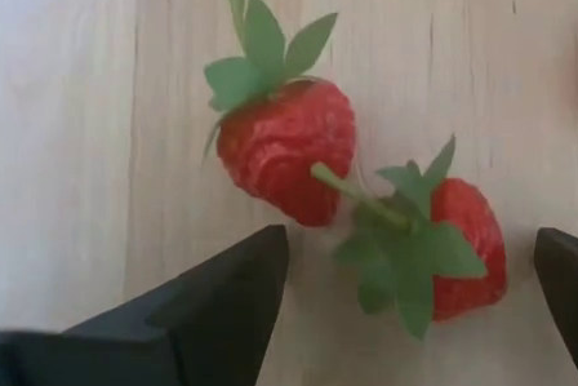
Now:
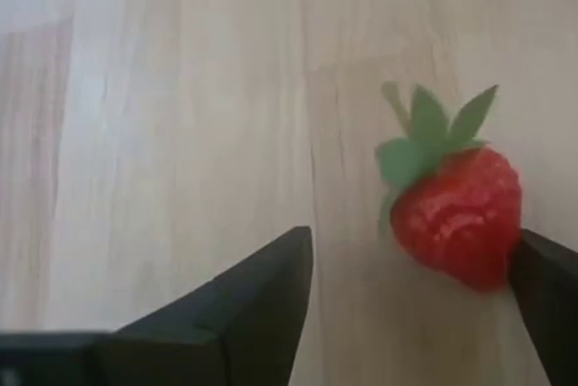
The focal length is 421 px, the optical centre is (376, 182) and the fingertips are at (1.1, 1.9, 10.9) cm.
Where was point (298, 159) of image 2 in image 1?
[123, 34]
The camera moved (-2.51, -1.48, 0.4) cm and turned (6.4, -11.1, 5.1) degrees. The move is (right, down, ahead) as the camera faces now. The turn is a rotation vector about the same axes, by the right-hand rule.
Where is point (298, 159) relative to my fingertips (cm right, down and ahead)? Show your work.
In image 1: (123, 34)
Lens distortion: small
Without the rotation = (123, 34) rotated by (-6.4, 11.1, -5.1) degrees = (220, 112)
Parallax in x = 220 - 298 = -78 px
Pixels from centre = 220 - 376 = -156 px
Depth = (focal length × move right - pixels from centre × move ahead) / parallax = (421 × (-2.51) - (-156) × 0.4) / (-78) = (-1056.71 - (-62.4)) / (-78) = -994.31 / (-78) = 12.7 cm
Right of the camera = (x - centre x) × depth / focal length = (298 - 376) × 12.7 / 421 = -2.4 cm
Down from the camera = (y - centre y) × depth / focal length = (159 - 182) × 12.7 / 421 = -0.7 cm
From the fingertips = (right, down, depth) - fingertips = (-2.4, -0.7, 12.7) - (1.1, 1.9, 10.9) = (-3.5, -2.6, 1.8) cm
Between the fingers? no
